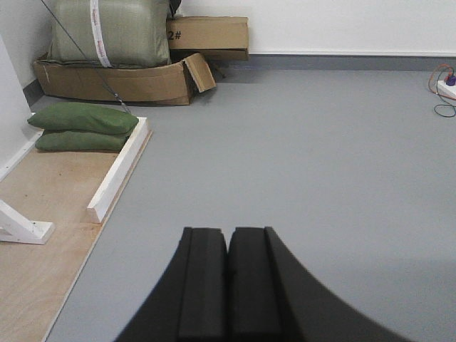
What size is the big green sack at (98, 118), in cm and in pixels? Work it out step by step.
True size: about 47.2 cm
Endpoints: (34, 114), (137, 121)
Apparent size = sqrt((137 - 34)^2 + (121 - 114)^2) = 103 px
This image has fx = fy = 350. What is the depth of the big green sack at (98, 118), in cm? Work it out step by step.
Distance = focal length * true size / apparent size = 350 * 47.2 / 103 = 160.4 cm
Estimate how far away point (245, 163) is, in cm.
162.9
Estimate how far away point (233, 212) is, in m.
1.378
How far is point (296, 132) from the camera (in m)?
1.827
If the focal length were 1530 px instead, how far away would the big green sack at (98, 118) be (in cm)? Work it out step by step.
Distance = focal length * true size / apparent size = 1530 * 47.2 / 103 = 701.1 cm
